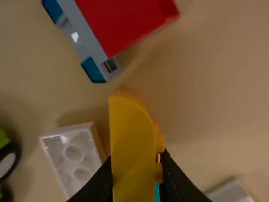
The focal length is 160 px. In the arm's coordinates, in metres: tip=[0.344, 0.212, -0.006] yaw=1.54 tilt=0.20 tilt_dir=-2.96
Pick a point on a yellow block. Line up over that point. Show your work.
Yellow block: at (132, 143)
Where the gripper would land: (138, 162)
Error right in the picture ≈ -0.002 m
Error up in the picture ≈ 0.024 m
Picture right, in the arm's axes = (cos(yaw), sin(yaw)) = (cos(1.54), sin(1.54)) = (0.031, 1.000)
Picture up, in the arm's axes = (-sin(yaw), cos(yaw)) = (-1.000, 0.031)
Move = error right × picture right + error up × picture up = -0.002 × (0.031, 1.000) + 0.024 × (-1.000, 0.031) = (-0.024, -0.001) m
Goal = tip + move = (0.344, 0.212) + (-0.024, -0.001) = (0.320, 0.211) m
Length of the move = √((-0.024)² + (-0.001)²) = 0.024 m
Lined up before the move (within 0.02 m)? 0.024 ≥ 0.02, so no
